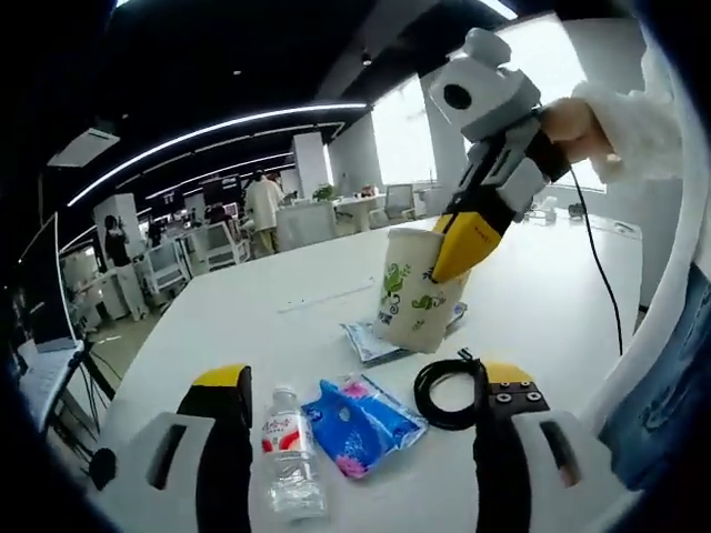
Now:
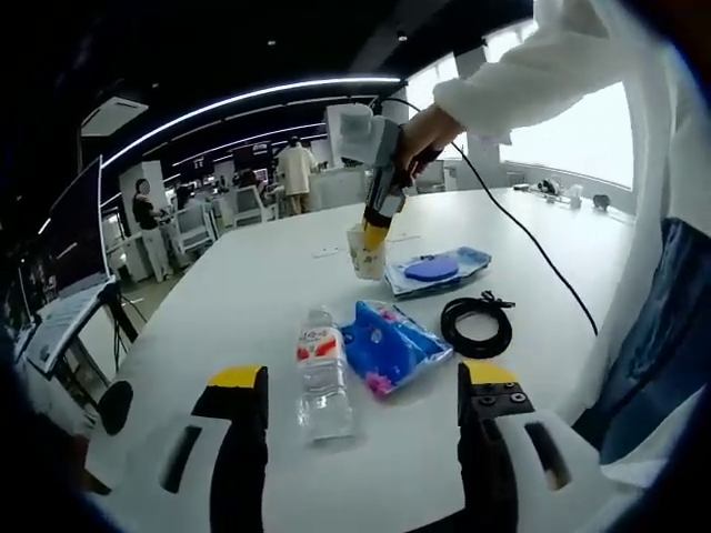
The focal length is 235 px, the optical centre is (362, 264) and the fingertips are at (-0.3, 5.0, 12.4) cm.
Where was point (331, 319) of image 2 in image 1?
[296, 399]
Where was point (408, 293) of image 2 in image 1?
[377, 358]
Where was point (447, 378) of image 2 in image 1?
[422, 456]
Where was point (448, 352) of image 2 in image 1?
[420, 432]
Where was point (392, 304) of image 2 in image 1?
[361, 373]
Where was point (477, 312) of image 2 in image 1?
[453, 374]
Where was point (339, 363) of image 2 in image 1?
[304, 456]
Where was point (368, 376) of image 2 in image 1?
[338, 459]
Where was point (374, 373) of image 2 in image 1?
[344, 456]
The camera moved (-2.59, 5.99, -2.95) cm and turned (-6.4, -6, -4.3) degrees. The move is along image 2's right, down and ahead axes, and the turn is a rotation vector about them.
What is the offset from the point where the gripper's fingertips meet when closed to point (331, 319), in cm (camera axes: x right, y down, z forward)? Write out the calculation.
Same point in image 1: (296, 399)
Lens distortion: too large to triangulate
Depth by eye: about 28.9 cm
Right of the camera: about -3.9 cm
Down from the camera: about 7.0 cm
From the fingertips = (right, down, depth) - fingertips = (-3.9, 7.0, 28.9) - (-0.3, 5.0, 12.4) = (-3.6, 2.0, 16.5) cm
Between the fingers? no
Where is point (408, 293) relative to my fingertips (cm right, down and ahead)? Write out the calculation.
Same point in image 1: (377, 358)
Lens distortion: too large to triangulate
Depth by eye: about 38.2 cm
Right of the camera: about 7.5 cm
Down from the camera: about 4.9 cm
From the fingertips = (right, down, depth) - fingertips = (7.5, 4.9, 38.2) - (-0.3, 5.0, 12.4) = (7.8, -0.1, 25.8) cm
Between the fingers? no
